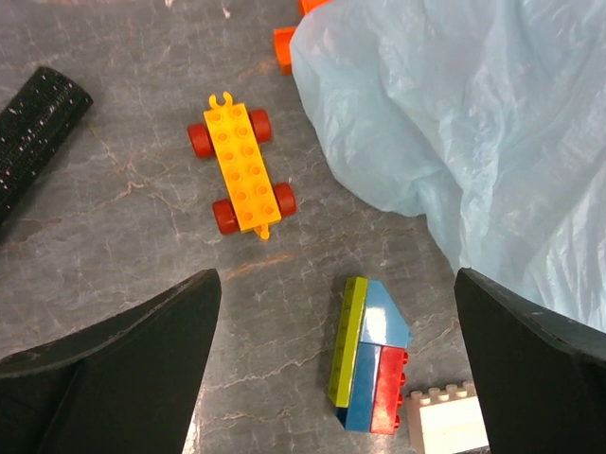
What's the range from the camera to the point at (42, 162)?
about 308 millimetres
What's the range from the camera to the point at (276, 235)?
about 341 millimetres
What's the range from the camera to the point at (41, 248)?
about 318 millimetres
